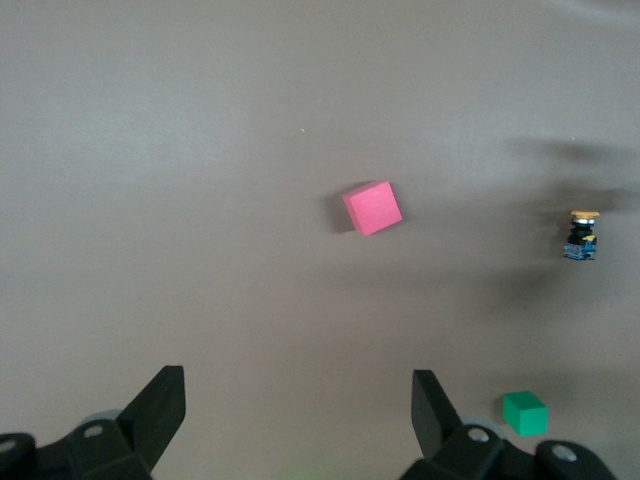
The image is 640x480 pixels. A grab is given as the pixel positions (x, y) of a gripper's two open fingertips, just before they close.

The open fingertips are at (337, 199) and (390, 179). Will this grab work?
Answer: Yes

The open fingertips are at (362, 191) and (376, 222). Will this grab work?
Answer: No

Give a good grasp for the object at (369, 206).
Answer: [[345, 217], [395, 195]]

